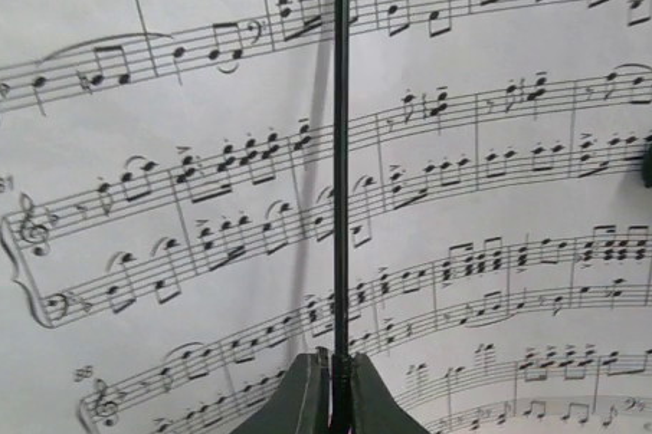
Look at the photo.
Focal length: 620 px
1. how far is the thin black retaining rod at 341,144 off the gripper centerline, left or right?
right: 0.1 centimeters
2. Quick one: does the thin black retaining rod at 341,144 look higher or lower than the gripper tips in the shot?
higher
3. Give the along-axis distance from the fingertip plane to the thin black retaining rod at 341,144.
3.0 centimeters
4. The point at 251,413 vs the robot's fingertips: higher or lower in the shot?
lower
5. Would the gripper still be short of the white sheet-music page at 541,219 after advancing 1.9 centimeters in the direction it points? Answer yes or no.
yes
